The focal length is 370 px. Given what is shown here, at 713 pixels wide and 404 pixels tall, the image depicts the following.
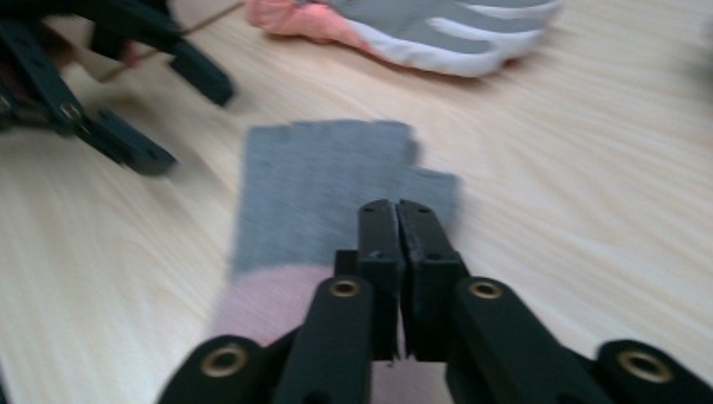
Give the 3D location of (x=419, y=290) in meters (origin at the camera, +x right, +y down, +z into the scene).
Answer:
(0.013, 0.018, 0.073)

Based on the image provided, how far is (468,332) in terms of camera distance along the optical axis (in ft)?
0.202

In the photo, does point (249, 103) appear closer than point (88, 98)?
Yes

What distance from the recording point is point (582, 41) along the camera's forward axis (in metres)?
0.249

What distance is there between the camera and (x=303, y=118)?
0.780 ft

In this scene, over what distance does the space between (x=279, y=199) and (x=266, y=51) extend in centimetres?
15.0

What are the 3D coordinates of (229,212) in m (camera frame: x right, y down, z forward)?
(-0.070, 0.006, 0.203)

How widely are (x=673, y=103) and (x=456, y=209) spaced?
14.8 cm

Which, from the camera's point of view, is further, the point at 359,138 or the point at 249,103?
the point at 249,103

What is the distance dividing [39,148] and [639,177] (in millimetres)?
374

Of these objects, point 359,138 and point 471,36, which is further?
point 471,36

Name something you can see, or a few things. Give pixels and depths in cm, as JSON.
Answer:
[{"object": "grey knit", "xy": [320, 194], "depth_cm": 19.1}]

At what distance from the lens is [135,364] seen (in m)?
0.162

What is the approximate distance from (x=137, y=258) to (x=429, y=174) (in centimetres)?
16.1

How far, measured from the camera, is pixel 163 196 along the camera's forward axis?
0.216 metres

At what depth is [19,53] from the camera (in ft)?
0.530

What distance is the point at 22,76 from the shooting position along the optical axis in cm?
16.4

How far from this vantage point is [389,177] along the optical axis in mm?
191
